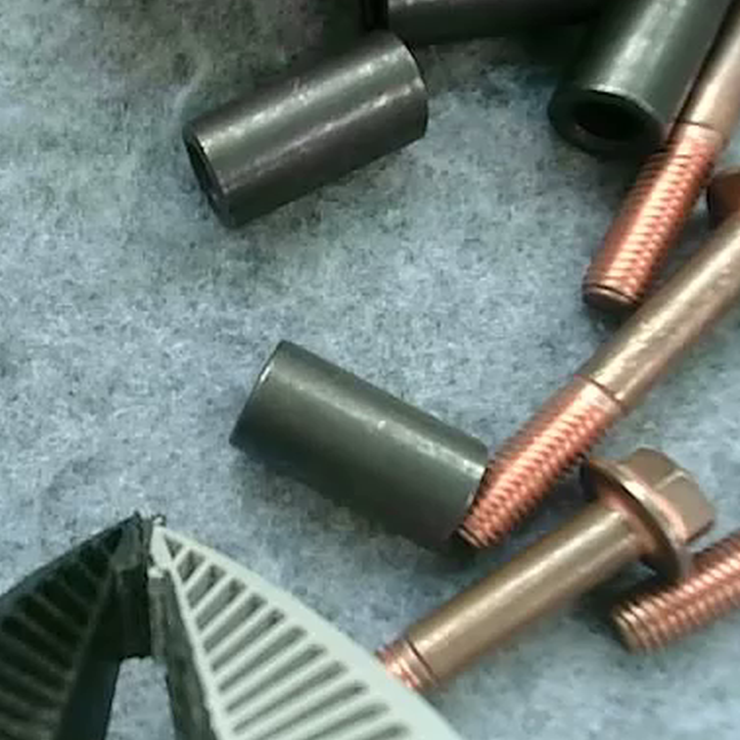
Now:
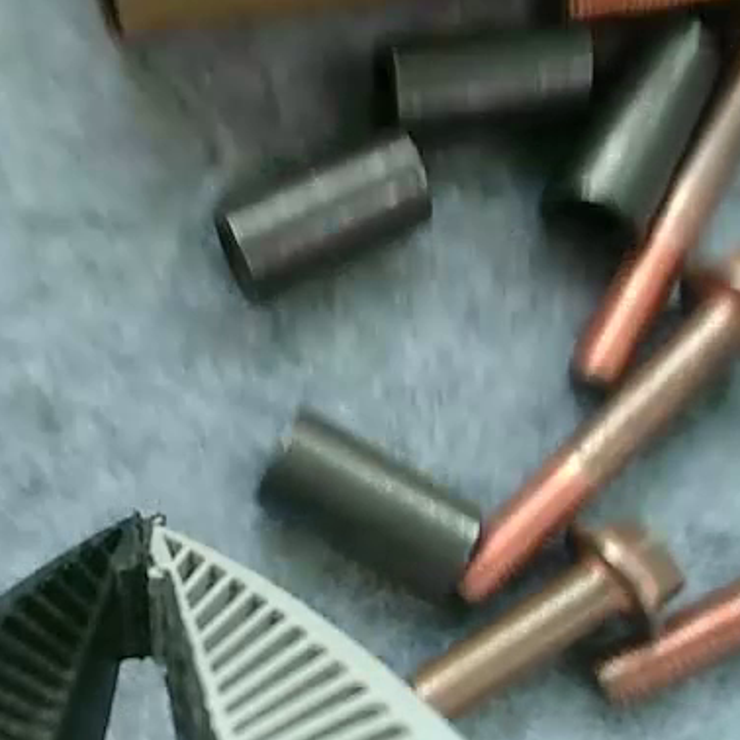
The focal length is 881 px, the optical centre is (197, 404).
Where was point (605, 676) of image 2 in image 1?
[625, 623]
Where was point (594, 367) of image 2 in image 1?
[610, 287]
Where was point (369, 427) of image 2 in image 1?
[359, 362]
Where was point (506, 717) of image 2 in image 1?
[514, 667]
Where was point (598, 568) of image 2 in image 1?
[616, 507]
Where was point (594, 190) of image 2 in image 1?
[610, 93]
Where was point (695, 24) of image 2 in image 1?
out of view
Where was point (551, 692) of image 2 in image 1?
[564, 639]
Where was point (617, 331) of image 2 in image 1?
[637, 248]
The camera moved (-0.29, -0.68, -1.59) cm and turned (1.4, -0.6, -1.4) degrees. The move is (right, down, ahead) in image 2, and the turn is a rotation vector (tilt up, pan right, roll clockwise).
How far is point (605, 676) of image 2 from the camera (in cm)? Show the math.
Match in image 1: (625, 623)
Lens distortion: small
Corrected for the turn = (625, 623) rotated by (-1.4, 0.6, 1.4) degrees = (634, 658)
Disparity in x = 634 − 605 = 29 px
Pixels from centre = 634 − 197 = 437 px
Depth = (focal length × move right − pixels from centre × move ahead) ÷ disparity = (881 × (-0.29) − 437 × (-1.59)) ÷ 29 = (-255.49 − (-694.83)) ÷ 29 = 439.34 ÷ 29 = 15.1 cm
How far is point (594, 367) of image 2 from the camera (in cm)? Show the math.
Match in image 1: (610, 287)
Lens distortion: small
Corrected for the turn = (610, 287) rotated by (-1.4, 0.6, 1.4) degrees = (623, 319)
Disparity in y = 319 − 367 = -48 px
Pixels from centre = 319 − 404 = -85 px
Depth = (focal length × move down − pixels from centre × move ahead) ÷ disparity = (881 × (-0.68) − (-85) × (-1.59)) ÷ (-48) = (-599.08 − 135.15) ÷ (-48) = -734.23 ÷ (-48) = 15.3 cm
